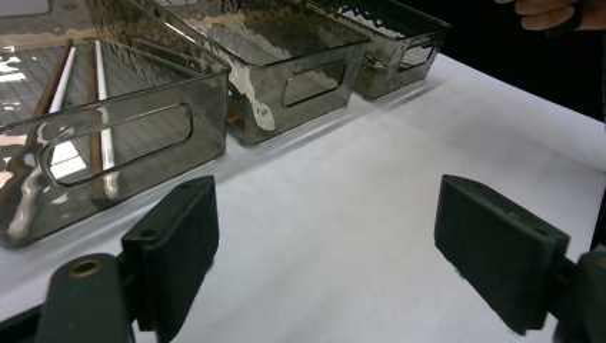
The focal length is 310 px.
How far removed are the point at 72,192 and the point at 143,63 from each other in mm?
189

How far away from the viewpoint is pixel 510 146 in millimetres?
360

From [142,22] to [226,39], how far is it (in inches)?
6.30

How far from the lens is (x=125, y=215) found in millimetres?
200

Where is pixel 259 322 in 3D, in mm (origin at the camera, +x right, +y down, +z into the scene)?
(-24, 82, 168)

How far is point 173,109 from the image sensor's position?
0.206 metres

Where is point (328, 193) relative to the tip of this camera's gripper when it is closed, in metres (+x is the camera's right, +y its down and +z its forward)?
(0.011, 0.010, 0.136)

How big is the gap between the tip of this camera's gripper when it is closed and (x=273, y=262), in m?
0.100

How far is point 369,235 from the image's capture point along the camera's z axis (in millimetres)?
226

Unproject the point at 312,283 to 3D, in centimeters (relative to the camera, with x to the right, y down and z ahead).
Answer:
(0.6, 6.9, 19.0)

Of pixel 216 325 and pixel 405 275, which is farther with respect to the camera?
pixel 405 275

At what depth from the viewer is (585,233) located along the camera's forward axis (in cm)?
27.2

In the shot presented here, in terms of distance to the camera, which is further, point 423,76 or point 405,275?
point 423,76

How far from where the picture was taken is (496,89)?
482 mm

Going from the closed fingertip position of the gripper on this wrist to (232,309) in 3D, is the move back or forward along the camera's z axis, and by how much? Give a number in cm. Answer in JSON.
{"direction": "forward", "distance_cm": 5.7}

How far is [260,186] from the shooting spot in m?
0.241

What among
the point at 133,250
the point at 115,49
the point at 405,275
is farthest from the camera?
the point at 115,49

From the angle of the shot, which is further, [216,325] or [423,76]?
[423,76]

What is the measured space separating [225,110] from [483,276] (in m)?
0.194

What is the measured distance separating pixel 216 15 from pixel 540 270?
49.9cm

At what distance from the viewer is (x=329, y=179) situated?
0.262 m

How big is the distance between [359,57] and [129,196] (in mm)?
240

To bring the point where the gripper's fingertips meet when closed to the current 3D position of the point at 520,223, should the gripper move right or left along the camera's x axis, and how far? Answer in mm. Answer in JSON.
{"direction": "right", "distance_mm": 41}

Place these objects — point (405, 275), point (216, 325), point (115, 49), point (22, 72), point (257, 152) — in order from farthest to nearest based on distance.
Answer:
point (115, 49) > point (22, 72) > point (257, 152) > point (405, 275) > point (216, 325)

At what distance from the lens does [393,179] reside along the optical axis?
10.95 inches

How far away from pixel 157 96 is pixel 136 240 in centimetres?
13.8

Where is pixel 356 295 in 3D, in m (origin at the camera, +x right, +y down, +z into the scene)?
(0.033, 0.076, 0.190)
